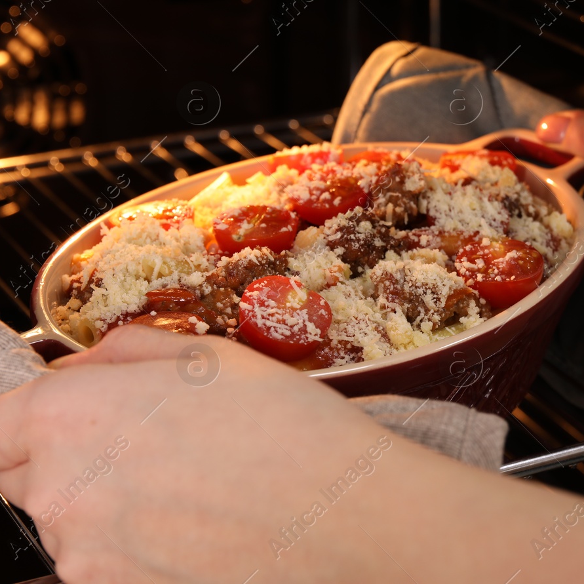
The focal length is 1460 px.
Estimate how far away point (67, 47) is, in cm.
87.2
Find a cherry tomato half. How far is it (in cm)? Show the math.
Pixel: (282, 318)
Endpoints: (240, 301), (326, 333)
Span in the image = √((326 - 240)² + (333 - 301)²) = 92 px
Actual span ≈ 3.4 cm
Distance = focal length · actual span / span in the image = 1460 · 3.4 / 92 = 54.0 cm
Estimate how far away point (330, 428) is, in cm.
43.8
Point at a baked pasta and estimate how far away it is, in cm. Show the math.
Pixel: (326, 253)
Endpoints: (65, 283), (569, 229)
Span in the image = √((569 - 65)² + (283 - 229)²) = 507 px
Actual span ≈ 20.7 cm
Distance = focal length · actual span / span in the image = 1460 · 20.7 / 507 = 59.6 cm
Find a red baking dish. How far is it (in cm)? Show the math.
Pixel: (424, 369)
Endpoints: (34, 290), (567, 293)
Span in the image = √((567 - 34)² + (293 - 290)²) = 533 px
Actual span ≈ 20.7 cm
Distance = focal length · actual span / span in the image = 1460 · 20.7 / 533 = 56.7 cm
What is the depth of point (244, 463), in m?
0.434
